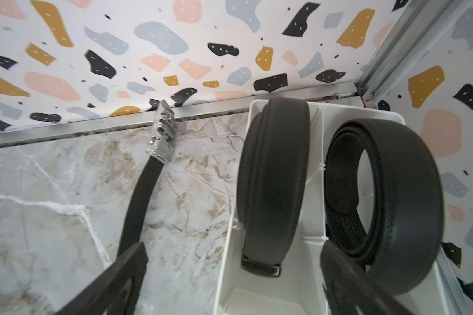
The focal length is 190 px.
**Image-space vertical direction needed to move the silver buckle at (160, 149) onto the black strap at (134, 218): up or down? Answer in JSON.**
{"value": "down"}

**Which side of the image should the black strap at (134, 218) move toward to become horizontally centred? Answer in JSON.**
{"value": "right"}

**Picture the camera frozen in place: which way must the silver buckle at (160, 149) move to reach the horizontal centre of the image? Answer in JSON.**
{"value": "right"}

